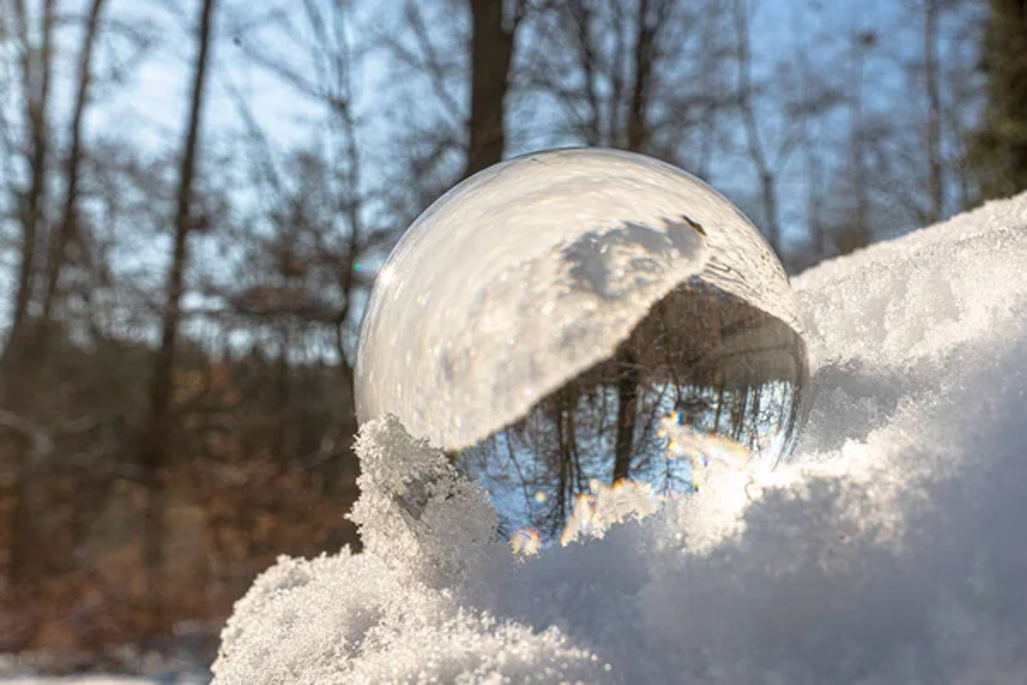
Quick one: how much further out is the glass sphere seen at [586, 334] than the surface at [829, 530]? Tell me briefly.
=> Roughly 4.2 centimetres.
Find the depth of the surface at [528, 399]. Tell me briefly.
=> It's about 19.3 centimetres away.
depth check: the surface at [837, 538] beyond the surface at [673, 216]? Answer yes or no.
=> no
